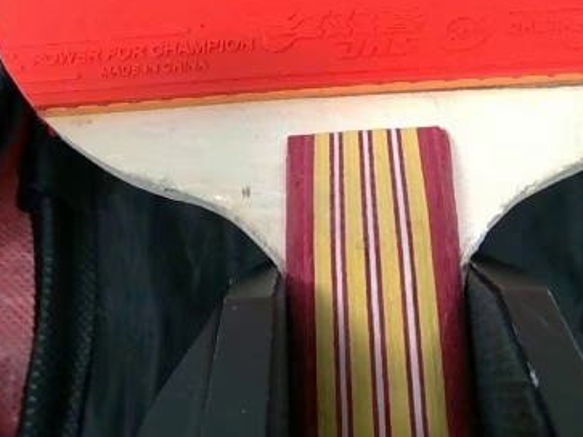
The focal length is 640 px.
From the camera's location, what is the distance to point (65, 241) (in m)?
0.128

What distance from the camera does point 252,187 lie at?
0.097 m

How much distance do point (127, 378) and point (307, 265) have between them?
0.052 meters

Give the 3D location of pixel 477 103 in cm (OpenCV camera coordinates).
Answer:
(3.0, -1.8, 10.1)

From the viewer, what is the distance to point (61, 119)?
0.350ft

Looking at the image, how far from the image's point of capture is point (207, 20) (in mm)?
110

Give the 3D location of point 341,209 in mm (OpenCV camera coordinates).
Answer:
(7, -1, 88)

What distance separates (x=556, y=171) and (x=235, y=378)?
6.0 cm

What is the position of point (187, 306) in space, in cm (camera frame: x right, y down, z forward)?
(-2.0, 1.7, 12.6)

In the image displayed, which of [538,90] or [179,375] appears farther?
[538,90]

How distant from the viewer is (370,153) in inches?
3.71

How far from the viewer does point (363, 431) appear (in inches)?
3.07

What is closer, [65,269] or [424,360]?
[424,360]

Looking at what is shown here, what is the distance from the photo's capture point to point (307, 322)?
0.085 m

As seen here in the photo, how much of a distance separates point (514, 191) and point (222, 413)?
5.5 centimetres

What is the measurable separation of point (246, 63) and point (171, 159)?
0.021m

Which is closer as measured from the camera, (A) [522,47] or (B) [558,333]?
(B) [558,333]

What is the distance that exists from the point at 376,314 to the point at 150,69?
0.058 metres

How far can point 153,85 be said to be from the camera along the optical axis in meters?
0.108

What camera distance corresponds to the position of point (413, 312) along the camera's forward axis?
0.083 meters

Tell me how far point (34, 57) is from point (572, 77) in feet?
0.296
